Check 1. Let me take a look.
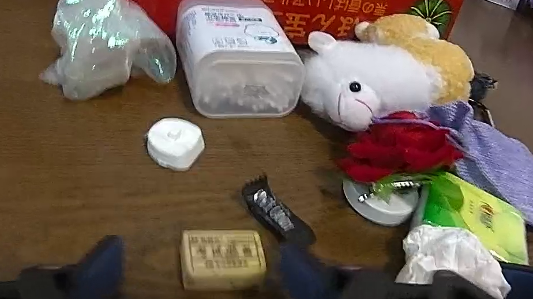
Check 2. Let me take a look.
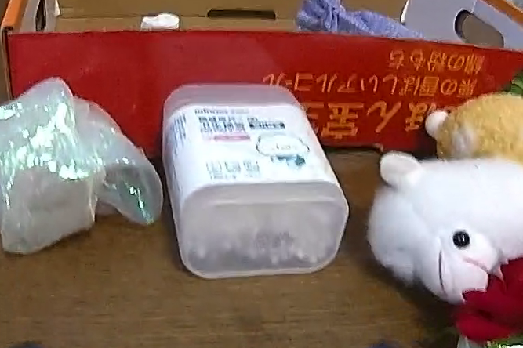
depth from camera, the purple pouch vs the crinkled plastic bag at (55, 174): farther
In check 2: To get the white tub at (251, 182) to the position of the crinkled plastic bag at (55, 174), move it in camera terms 7 cm to the left, 0 cm up and 0 cm back.
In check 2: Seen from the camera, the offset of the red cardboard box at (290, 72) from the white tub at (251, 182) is 2 cm to the right, 5 cm up and 6 cm forward.
